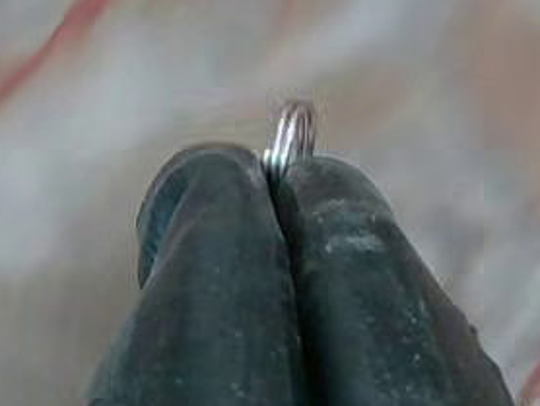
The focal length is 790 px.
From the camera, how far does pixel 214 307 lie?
0.202 feet

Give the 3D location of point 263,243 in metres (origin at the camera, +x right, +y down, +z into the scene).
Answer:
(-0.001, 0.004, 0.071)

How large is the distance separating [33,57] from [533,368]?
19.2 centimetres

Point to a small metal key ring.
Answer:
(292,131)

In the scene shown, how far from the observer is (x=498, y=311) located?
238mm

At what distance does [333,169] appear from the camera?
9.8 centimetres

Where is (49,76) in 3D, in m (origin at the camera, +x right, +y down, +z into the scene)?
(-0.043, -0.025, 0.150)

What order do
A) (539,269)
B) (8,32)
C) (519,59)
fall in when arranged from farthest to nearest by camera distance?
1. (539,269)
2. (519,59)
3. (8,32)

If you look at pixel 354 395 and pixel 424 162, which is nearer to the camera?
pixel 354 395

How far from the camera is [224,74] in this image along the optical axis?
166mm

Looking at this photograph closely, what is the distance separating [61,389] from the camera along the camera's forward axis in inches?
7.19

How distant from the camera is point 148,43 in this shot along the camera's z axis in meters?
0.16

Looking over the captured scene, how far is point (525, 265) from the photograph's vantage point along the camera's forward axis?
0.769 feet

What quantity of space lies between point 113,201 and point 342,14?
6.5 centimetres

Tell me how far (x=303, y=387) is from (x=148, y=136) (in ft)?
0.37

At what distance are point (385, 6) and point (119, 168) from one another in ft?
0.23

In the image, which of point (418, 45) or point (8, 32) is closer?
point (8, 32)

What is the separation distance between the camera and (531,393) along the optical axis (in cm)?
26.5
